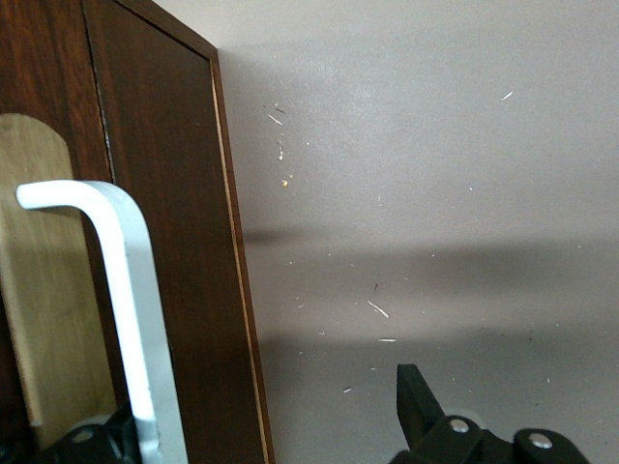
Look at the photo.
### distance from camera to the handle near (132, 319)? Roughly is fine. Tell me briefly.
About 0.10 m.

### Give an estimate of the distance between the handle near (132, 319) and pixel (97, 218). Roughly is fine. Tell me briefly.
Just about 0.03 m.

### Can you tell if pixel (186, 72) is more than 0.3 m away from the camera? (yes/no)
No

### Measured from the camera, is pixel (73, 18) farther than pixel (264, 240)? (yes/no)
No

